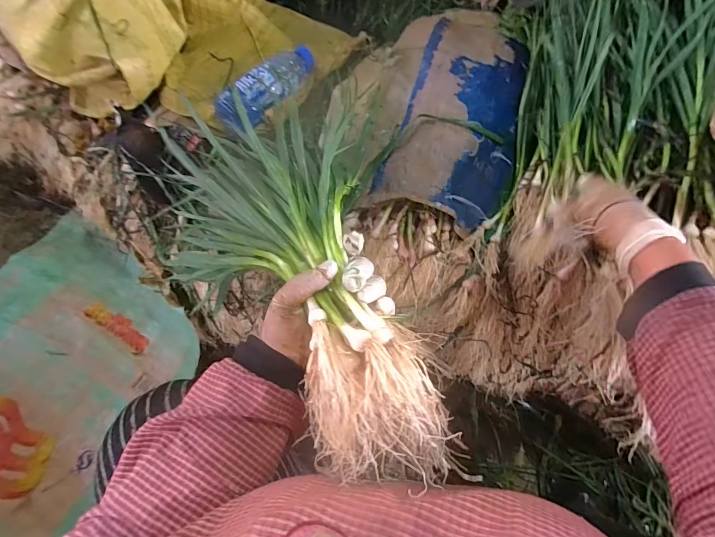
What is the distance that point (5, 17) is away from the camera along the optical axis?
0.678 meters

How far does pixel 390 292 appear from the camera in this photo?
0.531 meters

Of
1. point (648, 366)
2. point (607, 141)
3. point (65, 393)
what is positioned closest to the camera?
point (648, 366)

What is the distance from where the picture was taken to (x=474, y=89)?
0.586 m

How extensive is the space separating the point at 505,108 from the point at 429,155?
0.569ft

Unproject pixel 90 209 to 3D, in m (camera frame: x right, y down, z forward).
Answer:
(-0.545, -0.121, 0.767)

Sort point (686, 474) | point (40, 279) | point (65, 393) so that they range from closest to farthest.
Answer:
point (686, 474), point (65, 393), point (40, 279)

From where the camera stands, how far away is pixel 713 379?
10.93 inches

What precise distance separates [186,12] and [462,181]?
0.716 m

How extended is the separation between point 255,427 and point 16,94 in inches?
34.90

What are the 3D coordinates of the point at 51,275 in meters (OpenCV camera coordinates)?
(-0.761, 0.018, 0.936)

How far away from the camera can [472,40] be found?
0.647 metres

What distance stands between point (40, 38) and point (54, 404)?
2.424 ft

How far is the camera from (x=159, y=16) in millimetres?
735

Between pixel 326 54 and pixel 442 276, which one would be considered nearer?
pixel 442 276

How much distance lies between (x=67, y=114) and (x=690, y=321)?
1075mm

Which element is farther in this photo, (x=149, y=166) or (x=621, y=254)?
(x=149, y=166)

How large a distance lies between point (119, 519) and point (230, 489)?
0.257 ft

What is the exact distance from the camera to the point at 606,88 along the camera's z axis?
0.527 m

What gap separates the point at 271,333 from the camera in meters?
0.322

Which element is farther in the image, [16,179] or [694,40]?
[16,179]

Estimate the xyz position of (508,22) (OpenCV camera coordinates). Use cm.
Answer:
(27.9, -45.2, 69.4)

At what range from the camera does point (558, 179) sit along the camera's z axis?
47.6 centimetres
